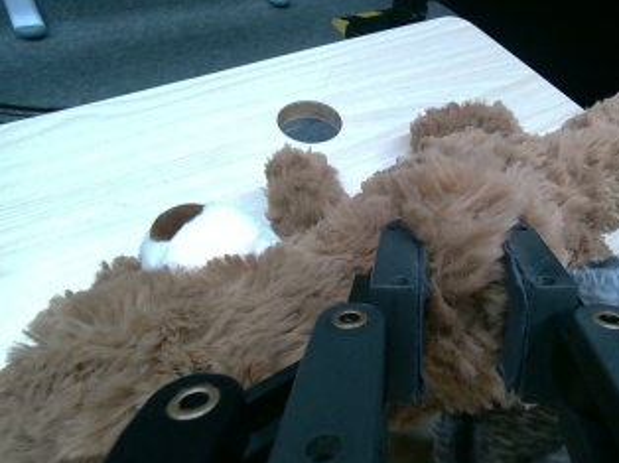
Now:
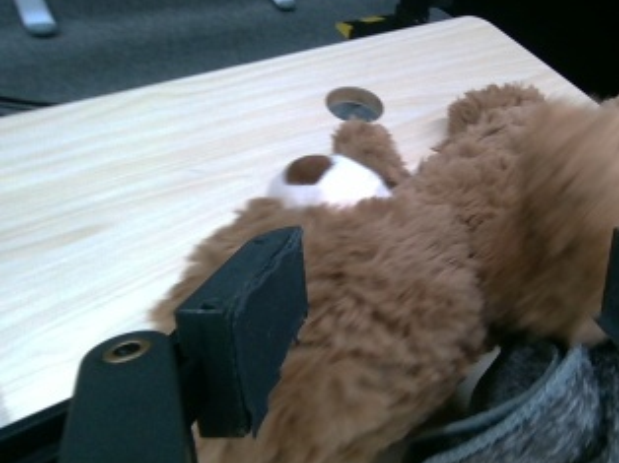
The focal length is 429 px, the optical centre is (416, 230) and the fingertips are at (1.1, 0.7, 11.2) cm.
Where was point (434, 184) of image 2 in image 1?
[340, 228]
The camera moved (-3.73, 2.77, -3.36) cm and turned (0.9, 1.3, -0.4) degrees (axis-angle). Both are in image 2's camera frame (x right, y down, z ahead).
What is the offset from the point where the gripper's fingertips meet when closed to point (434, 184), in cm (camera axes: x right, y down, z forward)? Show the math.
In image 1: (340, 228)
Lens distortion: small
Corrected for the turn = (340, 228) rotated by (-0.9, -1.3, 0.4) degrees = (330, 234)
Parallax in x = 330 - 434 = -104 px
Pixels from centre = 330 - 416 = -86 px
Depth = (focal length * move right - pixels from centre * move ahead) / parallax = (429 * (-3.73) - (-86) * (-3.36)) / (-104) = (-1600.17 - 288.96) / (-104) = -1889.13 / (-104) = 18.2 cm
Right of the camera = (x - centre x) * depth / focal length = (434 - 416) * 18.2 / 429 = 0.8 cm
Down from the camera = (y - centre y) * depth / focal length = (184 - 230) * 18.2 / 429 = -2.0 cm
Offset = (right, down, depth) - fingertips = (0.8, -2.0, 18.2) - (1.1, 0.7, 11.2) = (-0.3, -2.7, 7.0) cm
Would the fingertips close on that exact spot? no
